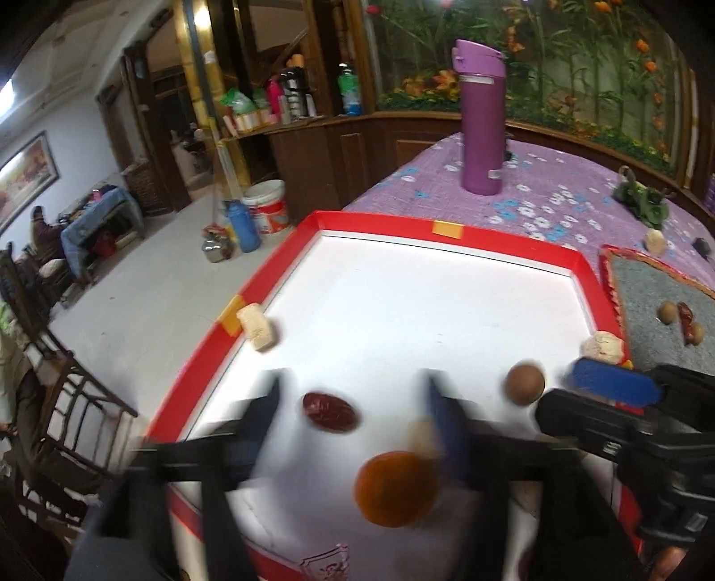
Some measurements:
the spot at pixel [524, 120] depth - 91.6 cm
the spot at pixel [275, 124] depth - 148.9 cm
the spot at pixel [450, 215] depth - 29.8 cm
the spot at pixel [252, 318] depth - 16.5 cm
the spot at pixel [326, 538] depth - 9.3 cm
